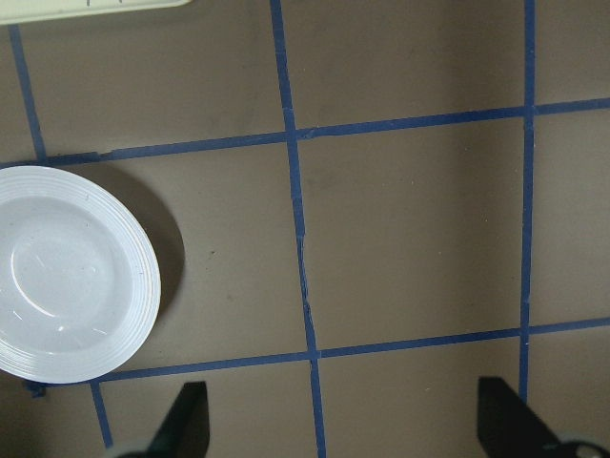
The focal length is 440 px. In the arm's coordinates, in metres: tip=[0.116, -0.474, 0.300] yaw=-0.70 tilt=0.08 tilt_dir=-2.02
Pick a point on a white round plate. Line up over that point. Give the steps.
White round plate: pixel (81, 281)
Where the gripper would land: (313, 234)
Gap right in the image ≈ -0.238 m
Gap up in the image ≈ -0.041 m
Image right, in the arm's axes = (cos(yaw), sin(yaw)) = (cos(-0.70), sin(-0.70)) = (0.765, -0.644)
Image up, in the arm's axes = (-sin(yaw), cos(yaw)) = (0.644, 0.765)
Move = gap right × image right + gap up × image up = -0.238 × (0.765, -0.644) + (-0.041) × (0.644, 0.765) = (-0.208, 0.122) m
New position = tip + move = (0.116, -0.474) + (-0.208, 0.122) = (-0.092, -0.352) m
Length of the move = √((-0.208)² + 0.122²) = 0.241 m
Lined up already (within 0.02 m)? 0.241 ≥ 0.02, so no
